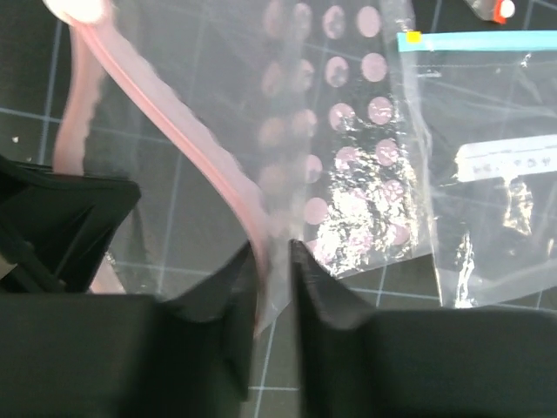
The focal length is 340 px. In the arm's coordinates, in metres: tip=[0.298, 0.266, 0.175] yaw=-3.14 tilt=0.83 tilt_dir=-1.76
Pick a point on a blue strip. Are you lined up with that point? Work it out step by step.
Blue strip: pixel (513, 39)
Where the gripper would land if lowered vertically: (240, 217)
Offset right in the image ≈ 0.279 m
Offset up in the image ≈ 0.181 m
Image right, in the arm's axes = (cos(yaw), sin(yaw)) = (cos(-3.14), sin(-3.14)) = (-1.000, -0.002)
Image up, in the arm's axes = (-sin(yaw), cos(yaw)) = (0.002, -1.000)
Move = offset right × image right + offset up × image up = 0.279 × (-1.000, -0.002) + 0.181 × (0.002, -1.000) = (-0.279, -0.182) m
Goal = tip + move = (0.298, 0.266) + (-0.279, -0.182) = (0.019, 0.084) m
Distance to move = √((-0.279)² + (-0.182)²) = 0.333 m
Lined up (within 0.02 m)? 0.333 ≥ 0.02, so no
